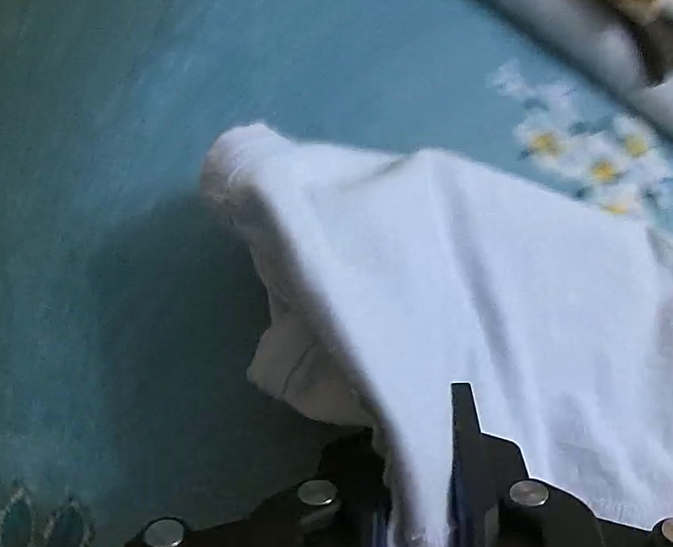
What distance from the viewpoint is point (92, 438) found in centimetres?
14.3

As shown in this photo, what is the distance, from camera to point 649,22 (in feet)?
0.937

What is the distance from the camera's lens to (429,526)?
0.080 meters

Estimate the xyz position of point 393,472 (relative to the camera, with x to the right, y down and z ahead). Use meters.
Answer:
(0.010, 0.037, 0.087)

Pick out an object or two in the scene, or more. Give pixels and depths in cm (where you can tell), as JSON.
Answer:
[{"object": "teal flowered bed cover", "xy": [42, 262], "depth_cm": 14.8}, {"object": "pale blue-white garment", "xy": [488, 295]}]

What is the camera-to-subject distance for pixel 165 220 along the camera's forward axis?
172 millimetres

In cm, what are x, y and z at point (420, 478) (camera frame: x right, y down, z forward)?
(1.4, 3.7, 8.4)

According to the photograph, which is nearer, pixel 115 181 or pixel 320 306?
pixel 320 306

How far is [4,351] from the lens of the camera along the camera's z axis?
0.136 metres

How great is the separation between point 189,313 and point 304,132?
0.090 m

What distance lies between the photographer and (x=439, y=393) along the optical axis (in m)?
0.104

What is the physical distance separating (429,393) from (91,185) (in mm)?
135

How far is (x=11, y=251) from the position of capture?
0.470ft

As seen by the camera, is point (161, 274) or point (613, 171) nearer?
point (161, 274)

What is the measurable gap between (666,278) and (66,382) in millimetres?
251

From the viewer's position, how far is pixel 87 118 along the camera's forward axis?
0.164m

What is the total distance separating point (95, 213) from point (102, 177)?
0.045 feet
